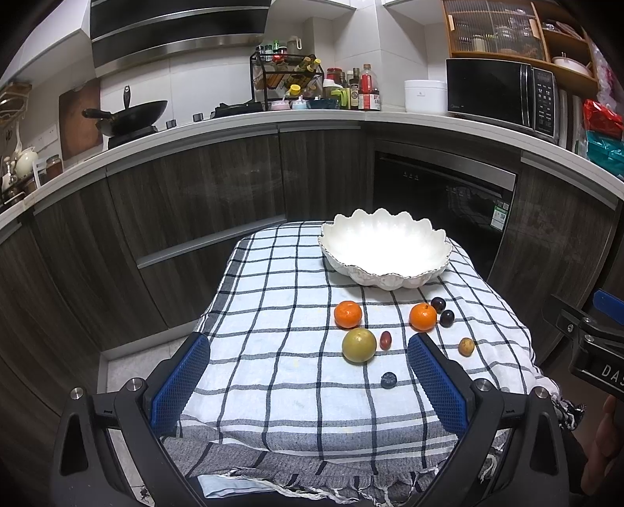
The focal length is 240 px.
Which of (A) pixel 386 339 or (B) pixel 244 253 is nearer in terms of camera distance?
(A) pixel 386 339

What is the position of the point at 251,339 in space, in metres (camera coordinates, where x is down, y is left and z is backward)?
(0.132, 0.093, -0.345)

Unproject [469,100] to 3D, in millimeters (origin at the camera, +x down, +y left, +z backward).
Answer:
(-562, -567, -601)

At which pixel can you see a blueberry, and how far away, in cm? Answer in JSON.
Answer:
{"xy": [388, 379], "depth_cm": 26.4}

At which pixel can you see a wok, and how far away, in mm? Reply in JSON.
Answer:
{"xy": [131, 115], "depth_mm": 570}

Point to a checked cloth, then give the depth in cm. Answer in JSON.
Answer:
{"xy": [279, 312], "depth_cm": 40.0}

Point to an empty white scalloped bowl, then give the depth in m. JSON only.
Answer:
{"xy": [383, 249], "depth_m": 0.555}

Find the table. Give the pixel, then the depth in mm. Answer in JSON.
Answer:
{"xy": [259, 365], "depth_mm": 305}

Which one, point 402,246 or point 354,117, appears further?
point 354,117

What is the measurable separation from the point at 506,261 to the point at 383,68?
951 mm

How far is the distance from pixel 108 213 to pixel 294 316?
676 mm

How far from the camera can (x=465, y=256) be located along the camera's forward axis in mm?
524

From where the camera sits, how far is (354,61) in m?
0.948

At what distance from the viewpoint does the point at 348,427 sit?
22.1 cm

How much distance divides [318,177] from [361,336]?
2.379 ft

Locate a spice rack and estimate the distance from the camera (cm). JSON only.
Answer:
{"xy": [287, 83], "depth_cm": 103.0}

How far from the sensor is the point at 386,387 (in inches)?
10.31

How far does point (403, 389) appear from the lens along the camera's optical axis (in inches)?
10.16

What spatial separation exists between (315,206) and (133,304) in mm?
820

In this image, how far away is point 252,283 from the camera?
46.8cm

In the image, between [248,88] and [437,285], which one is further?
[248,88]

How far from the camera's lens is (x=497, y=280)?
0.587 m

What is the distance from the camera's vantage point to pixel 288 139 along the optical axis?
0.771 m
